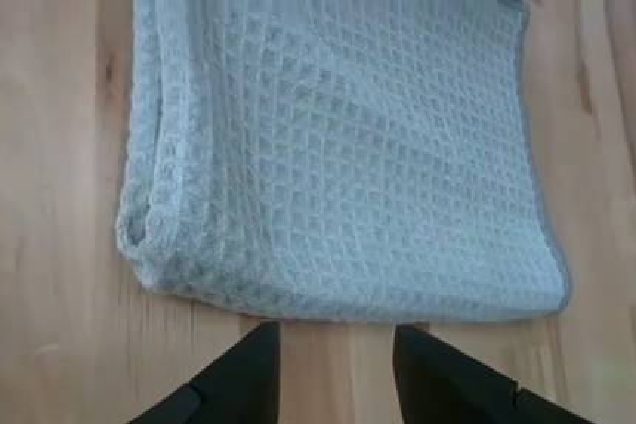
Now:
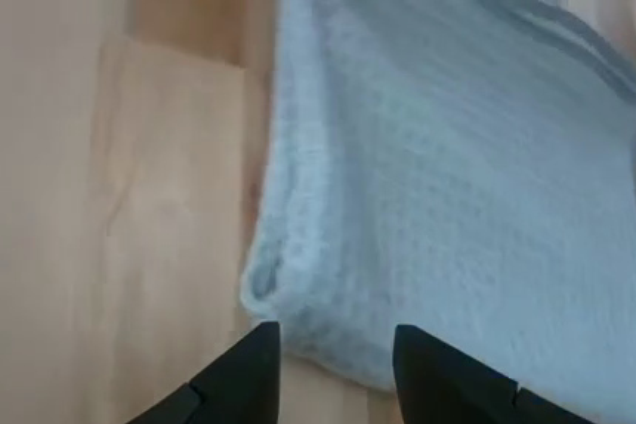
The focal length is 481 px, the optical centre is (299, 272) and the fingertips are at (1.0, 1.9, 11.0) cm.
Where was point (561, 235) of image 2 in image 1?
[446, 146]
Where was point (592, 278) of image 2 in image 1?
[477, 187]
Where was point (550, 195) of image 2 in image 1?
[441, 105]
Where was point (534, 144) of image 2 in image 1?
[419, 57]
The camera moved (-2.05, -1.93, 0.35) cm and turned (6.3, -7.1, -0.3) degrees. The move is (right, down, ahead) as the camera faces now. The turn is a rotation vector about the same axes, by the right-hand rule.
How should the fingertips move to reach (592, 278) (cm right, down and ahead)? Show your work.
Match in image 1: (477, 187)
Lens distortion: small
With the camera's turn undone = (477, 187) rotated by (-6.3, 7.1, 0.3) degrees = (546, 239)
Disparity in x = 546 − 592 = -46 px
Pixels from centre = 546 − 299 = 247 px
Depth = (focal length × move right − pixels from centre × move ahead) ÷ disparity = (481 × (-2.05) − 247 × 0.35) ÷ (-46) = (-986.05 − 86.45) ÷ (-46) = -1072.5 ÷ (-46) = 23.3 cm
Right of the camera = (x − centre x) × depth ÷ focal length = (592 − 299) × 23.3 ÷ 481 = 14.2 cm
Down from the camera = (y − centre y) × depth ÷ focal length = (278 − 272) × 23.3 ÷ 481 = 0.3 cm
From the fingertips = (right, down, depth) − fingertips = (14.2, 0.3, 23.3) − (1.0, 1.9, 11.0) = (13.2, -1.6, 12.3) cm
Would the fingertips close on that exact spot? no
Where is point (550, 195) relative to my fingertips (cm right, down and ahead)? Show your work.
Match in image 1: (441, 105)
Lens distortion: small
With the camera's turn undone = (441, 105) rotated by (-6.3, 7.1, 0.3) degrees = (504, 157)
Disparity in x = 504 − 550 = -46 px
Pixels from centre = 504 − 299 = 205 px
Depth = (focal length × move right − pixels from centre × move ahead) ÷ disparity = (481 × (-2.05) − 205 × 0.35) ÷ (-46) = (-986.05 − 71.75) ÷ (-46) = -1057.8 ÷ (-46) = 23.0 cm
Right of the camera = (x − centre x) × depth ÷ focal length = (550 − 299) × 23.0 ÷ 481 = 12.0 cm
Down from the camera = (y − centre y) × depth ÷ focal length = (195 − 272) × 23.0 ÷ 481 = -3.7 cm
From the fingertips = (right, down, depth) − fingertips = (12.0, -3.7, 23.0) − (1.0, 1.9, 11.0) = (11.0, -5.6, 12.0) cm
Would the fingertips close on that exact spot? no
